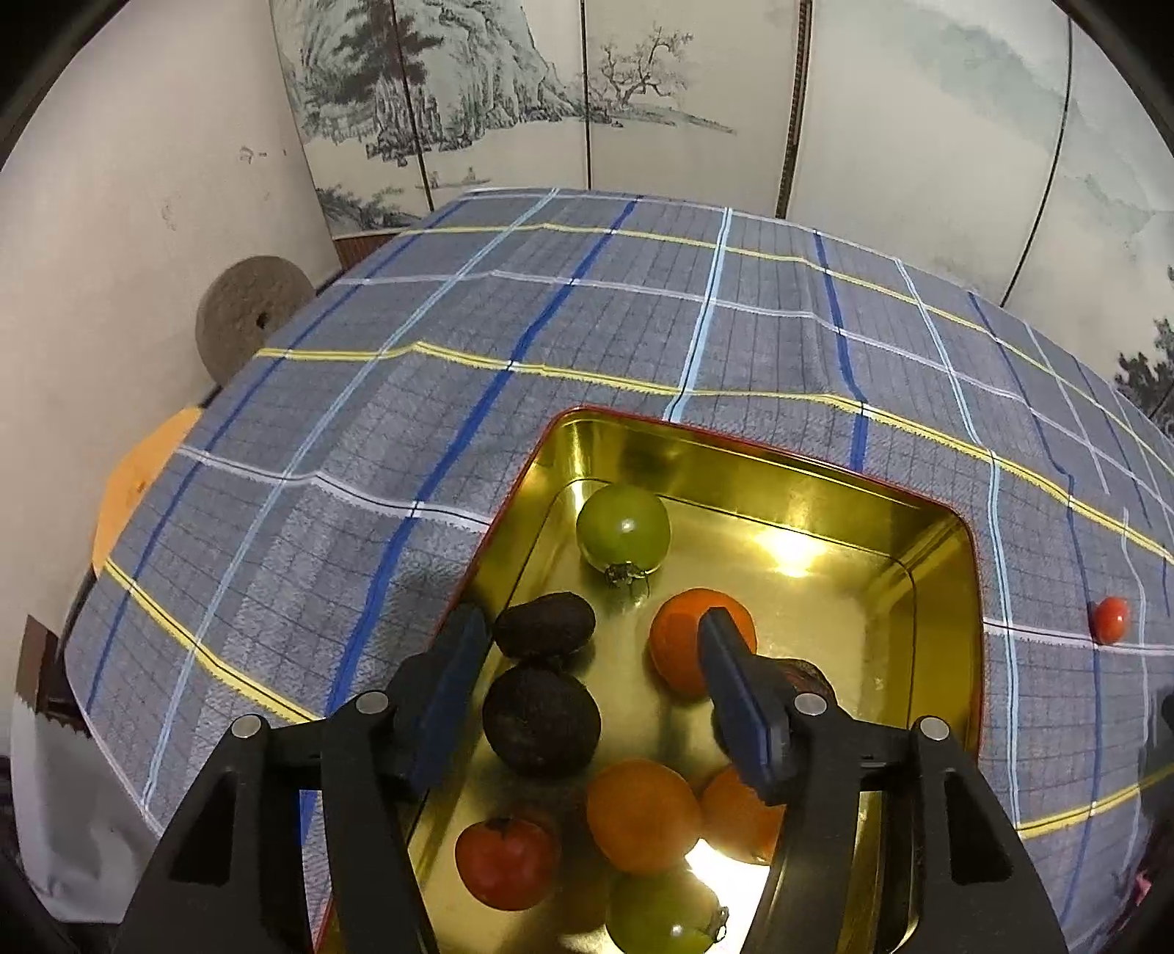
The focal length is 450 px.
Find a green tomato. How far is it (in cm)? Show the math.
Position in the image: (624, 528)
Opposite edges: (582, 507), (665, 558)
Size in pixels = sqrt((665 - 582)^2 + (558 - 507)^2) = 97 px
Real size: about 3.6 cm
Depth = focal length * real size / size in pixels = 450 * 3.6 / 97 = 16.7 cm
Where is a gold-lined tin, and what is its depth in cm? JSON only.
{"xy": [946, 558], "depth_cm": 14.3}
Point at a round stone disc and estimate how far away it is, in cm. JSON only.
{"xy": [249, 315], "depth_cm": 103.7}
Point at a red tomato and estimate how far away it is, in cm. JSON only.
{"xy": [506, 862], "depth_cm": 9.9}
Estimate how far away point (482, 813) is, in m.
0.130
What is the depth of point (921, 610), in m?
0.155
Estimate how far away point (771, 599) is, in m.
0.173
